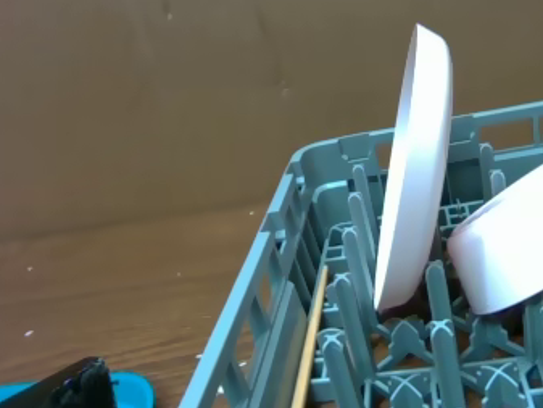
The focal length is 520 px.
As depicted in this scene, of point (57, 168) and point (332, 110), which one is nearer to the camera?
point (332, 110)

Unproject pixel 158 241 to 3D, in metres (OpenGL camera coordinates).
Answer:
(-0.131, -0.044, -0.658)

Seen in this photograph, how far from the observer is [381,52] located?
559 millimetres

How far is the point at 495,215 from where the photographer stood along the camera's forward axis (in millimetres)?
287

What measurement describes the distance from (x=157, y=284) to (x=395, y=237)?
0.350 metres

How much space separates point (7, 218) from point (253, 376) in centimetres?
61.3

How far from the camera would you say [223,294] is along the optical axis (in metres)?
0.502

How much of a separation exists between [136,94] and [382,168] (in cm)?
32.1

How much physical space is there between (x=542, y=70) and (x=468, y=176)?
0.567ft

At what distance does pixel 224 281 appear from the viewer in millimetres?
523

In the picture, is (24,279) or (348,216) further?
(24,279)

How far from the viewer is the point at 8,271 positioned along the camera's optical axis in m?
0.701

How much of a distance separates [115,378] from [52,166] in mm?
399

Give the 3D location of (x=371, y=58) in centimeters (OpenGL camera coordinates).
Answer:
(11.1, 16.0, -56.5)

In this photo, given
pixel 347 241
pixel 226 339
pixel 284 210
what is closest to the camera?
pixel 226 339

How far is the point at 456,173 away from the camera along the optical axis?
18.43 inches

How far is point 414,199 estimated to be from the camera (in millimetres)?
252

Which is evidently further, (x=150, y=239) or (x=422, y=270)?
(x=150, y=239)

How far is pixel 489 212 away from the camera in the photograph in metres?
0.293

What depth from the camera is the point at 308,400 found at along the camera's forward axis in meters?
0.329

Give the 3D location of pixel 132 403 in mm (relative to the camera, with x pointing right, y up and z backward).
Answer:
(-95, -140, -389)

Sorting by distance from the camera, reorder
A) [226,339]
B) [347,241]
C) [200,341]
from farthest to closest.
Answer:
1. [200,341]
2. [347,241]
3. [226,339]

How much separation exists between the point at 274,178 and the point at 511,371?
0.418m
